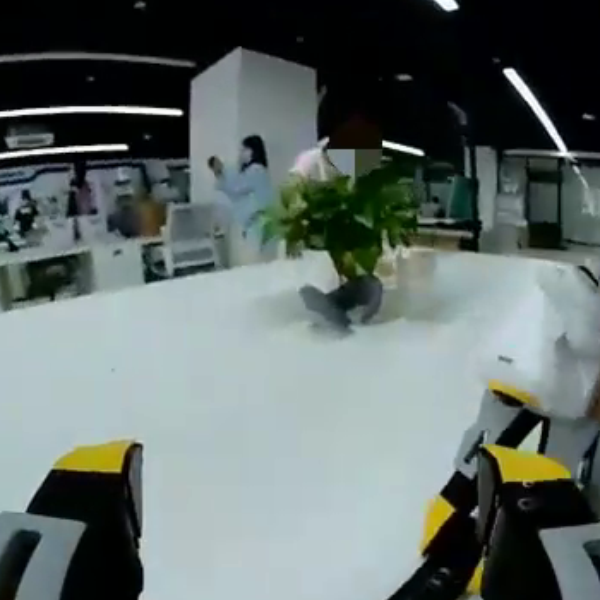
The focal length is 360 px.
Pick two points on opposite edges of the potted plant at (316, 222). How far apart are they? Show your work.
Real span ≈ 25.0 cm
Edges: (278, 204), (382, 254)
Apparent span = √((382 − 278)² + (254 − 204)²) = 115 px
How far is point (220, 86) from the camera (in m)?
3.030
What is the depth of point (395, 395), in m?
0.439
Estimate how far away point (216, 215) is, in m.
2.805
